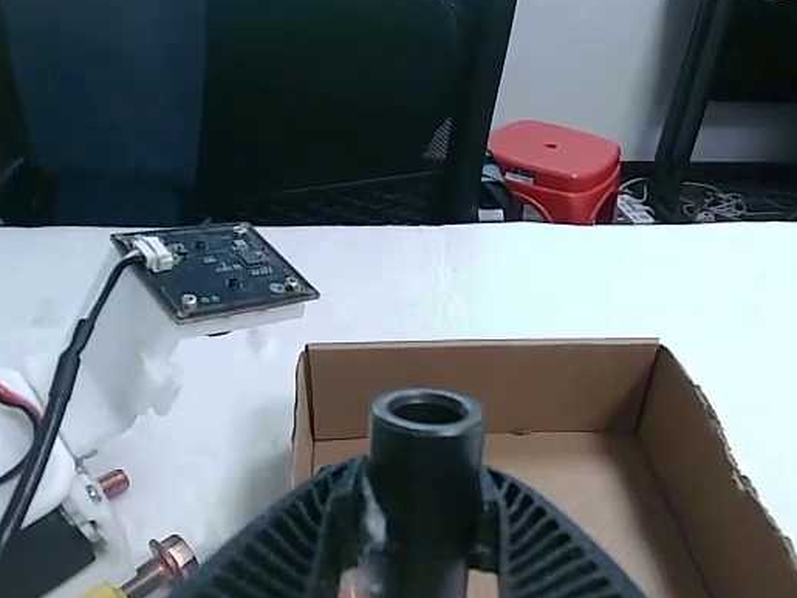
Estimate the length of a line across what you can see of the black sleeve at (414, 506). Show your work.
Physical size ≈ 2.0 cm
Opposite edges: (364, 503), (482, 510)
Size in pixels = √((482 − 364)² + (510 − 503)²) = 118 px
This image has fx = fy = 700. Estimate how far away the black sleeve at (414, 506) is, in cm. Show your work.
Depth = focal length × physical size / size in pixels = 700 × 2.0 / 118 = 11.9 cm
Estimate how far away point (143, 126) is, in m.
0.433
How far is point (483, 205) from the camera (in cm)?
70.5
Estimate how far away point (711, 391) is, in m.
0.341
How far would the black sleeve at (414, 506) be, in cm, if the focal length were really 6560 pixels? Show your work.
Depth = focal length × physical size / size in pixels = 6560 × 2.0 / 118 = 111.2 cm
